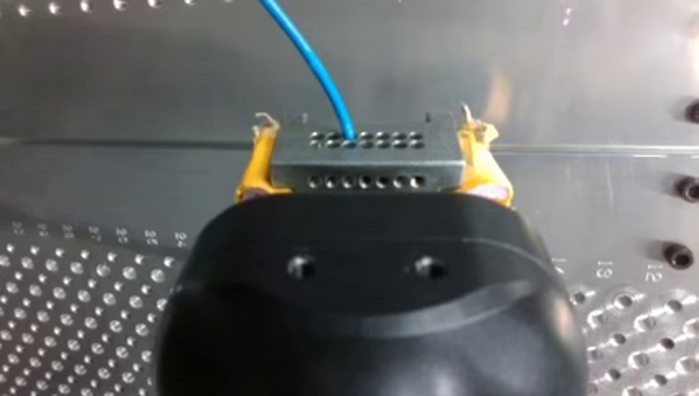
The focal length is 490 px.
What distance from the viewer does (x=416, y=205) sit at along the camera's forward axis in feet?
0.299

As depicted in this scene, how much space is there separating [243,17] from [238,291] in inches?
7.36

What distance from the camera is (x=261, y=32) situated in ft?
0.754

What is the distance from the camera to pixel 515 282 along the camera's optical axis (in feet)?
0.251

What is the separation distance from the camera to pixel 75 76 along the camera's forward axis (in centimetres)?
26.6

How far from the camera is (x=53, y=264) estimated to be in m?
0.320

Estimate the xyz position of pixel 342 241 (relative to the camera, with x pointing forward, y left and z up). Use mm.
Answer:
(83, 1, -6)

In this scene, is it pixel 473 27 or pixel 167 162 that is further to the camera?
pixel 167 162

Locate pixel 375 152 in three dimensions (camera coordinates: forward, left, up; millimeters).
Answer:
(122, -7, 13)

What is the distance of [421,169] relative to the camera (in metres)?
0.120

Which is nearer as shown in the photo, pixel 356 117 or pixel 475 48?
pixel 475 48

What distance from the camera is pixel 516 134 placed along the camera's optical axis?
21.4 cm

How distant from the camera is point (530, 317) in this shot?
7.5 cm

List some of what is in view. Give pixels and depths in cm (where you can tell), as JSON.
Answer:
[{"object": "grey connector", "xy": [368, 165], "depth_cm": 11.9}, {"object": "blue cable", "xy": [305, 55]}]

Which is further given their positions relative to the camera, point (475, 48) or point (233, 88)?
point (233, 88)

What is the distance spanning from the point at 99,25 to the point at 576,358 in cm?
26.3

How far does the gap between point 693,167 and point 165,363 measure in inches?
8.31

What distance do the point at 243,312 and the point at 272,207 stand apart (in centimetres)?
2.4
